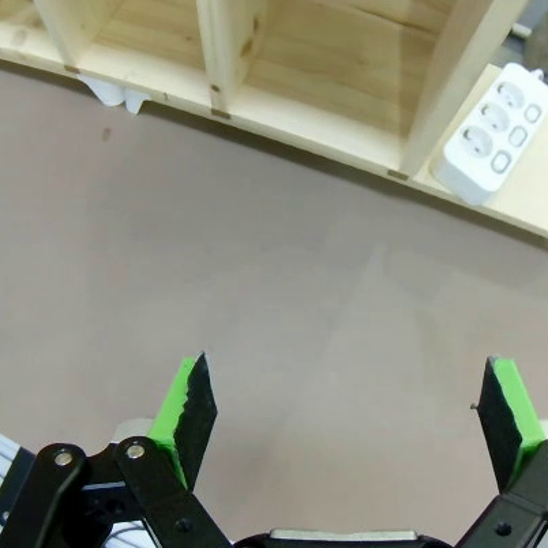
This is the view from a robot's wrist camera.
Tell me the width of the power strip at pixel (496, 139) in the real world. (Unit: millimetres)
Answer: I'd put it at 71 mm.
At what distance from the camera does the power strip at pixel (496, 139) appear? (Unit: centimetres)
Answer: Its depth is about 48.8 cm.
